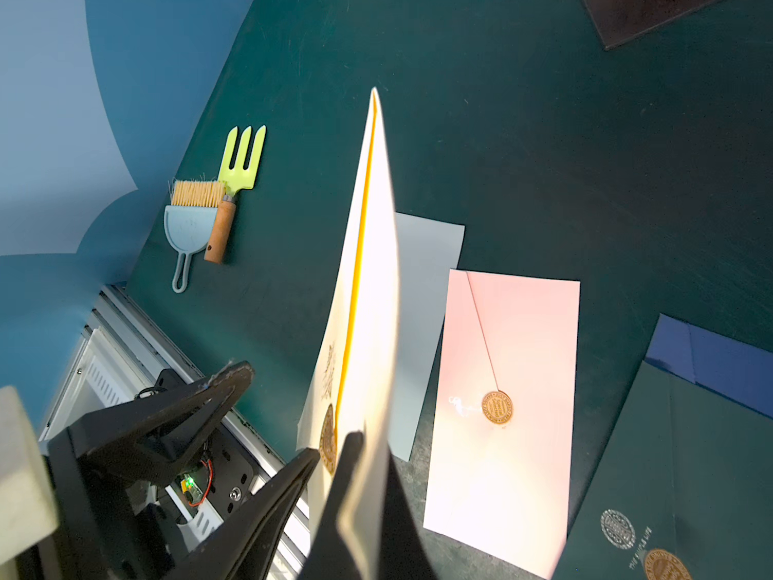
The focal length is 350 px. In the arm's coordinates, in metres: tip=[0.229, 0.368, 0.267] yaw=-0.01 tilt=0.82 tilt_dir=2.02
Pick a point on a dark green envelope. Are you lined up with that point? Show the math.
Dark green envelope: pixel (715, 487)
Spot straight below the gripper: (474, 384)
Error right in the picture ≈ 0.155 m
Error up in the picture ≈ -0.057 m
Picture right, in the arm's axes = (cos(yaw), sin(yaw)) = (cos(-0.01), sin(-0.01)) = (1.000, -0.010)
Picture up, in the arm's axes = (-sin(yaw), cos(yaw)) = (0.010, 1.000)
Move = error right × picture right + error up × picture up = 0.155 × (1.000, -0.010) + (-0.057) × (0.010, 1.000) = (0.154, -0.059) m
New position = tip + move = (0.229, 0.368) + (0.154, -0.059) = (0.383, 0.309) m
Distance to move = √(0.154² + (-0.059)²) = 0.165 m
Lined up (within 0.02 m)? 0.165 ≥ 0.02, so no
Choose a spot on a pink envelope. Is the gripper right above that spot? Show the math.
Pink envelope: pixel (499, 467)
Spot straight below the gripper: (474, 384)
Error right in the picture ≈ 0.015 m
Error up in the picture ≈ -0.063 m
Picture right, in the arm's axes = (cos(yaw), sin(yaw)) = (cos(-0.01), sin(-0.01)) = (1.000, -0.010)
Picture up, in the arm's axes = (-sin(yaw), cos(yaw)) = (0.010, 1.000)
Move = error right × picture right + error up × picture up = 0.015 × (1.000, -0.010) + (-0.063) × (0.010, 1.000) = (0.014, -0.063) m
New position = tip + move = (0.229, 0.368) + (0.014, -0.063) = (0.243, 0.305) m
Distance to move = √(0.014² + (-0.063)²) = 0.065 m
Lined up (within 0.02 m)? 0.065 ≥ 0.02, so no
